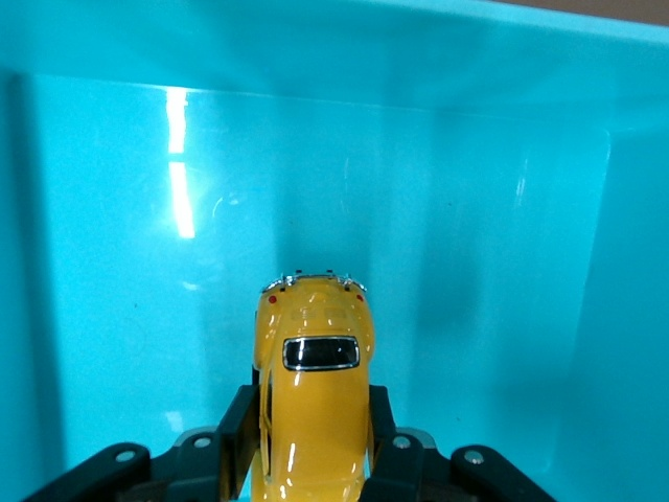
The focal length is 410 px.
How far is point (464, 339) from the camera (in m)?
0.236
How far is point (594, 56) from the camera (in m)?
0.124
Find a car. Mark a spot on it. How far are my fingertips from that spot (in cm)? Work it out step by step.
Where the fingertips would meet: pixel (312, 408), depth ≈ 16.4 cm
Car: pixel (314, 366), depth ≈ 13.6 cm
Ahead = object depth - fingertip depth = 13.6 - 16.4 = -2.8 cm
Right of the fingertips ≈ 0.2 cm
Down from the fingertips ≈ -2.5 cm
Distance = sqrt(ahead^2 + right^2 + down^2) = sqrt((-2.8)^2 + 0.2^2 + (-2.5)^2) = 3.8 cm
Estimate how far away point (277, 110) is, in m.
0.191
